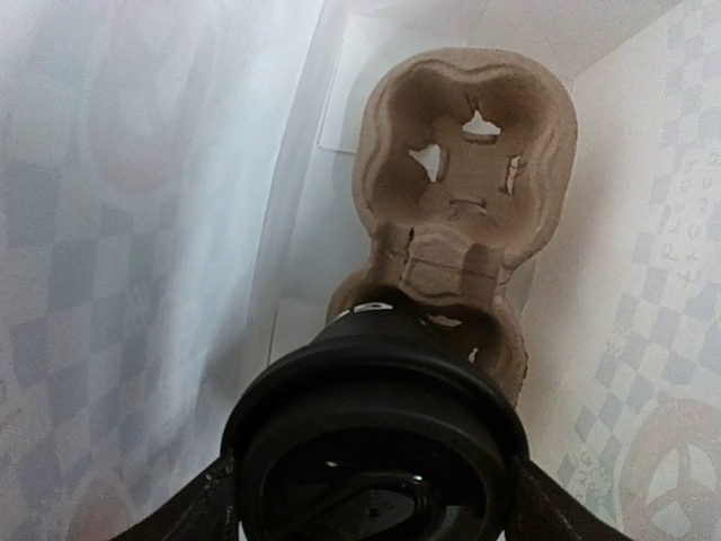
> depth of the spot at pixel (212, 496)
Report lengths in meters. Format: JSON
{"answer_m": 0.072}
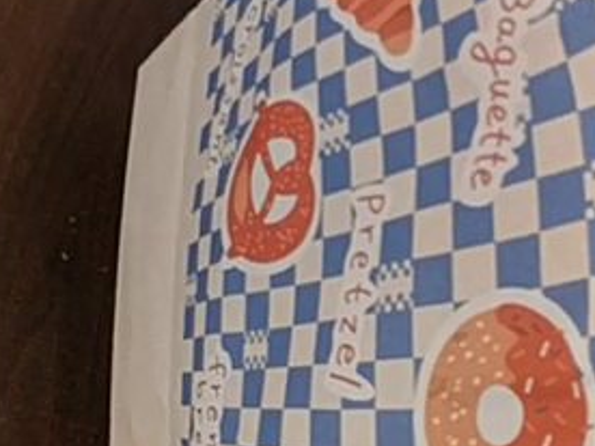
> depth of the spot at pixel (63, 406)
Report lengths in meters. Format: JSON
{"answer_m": 0.382}
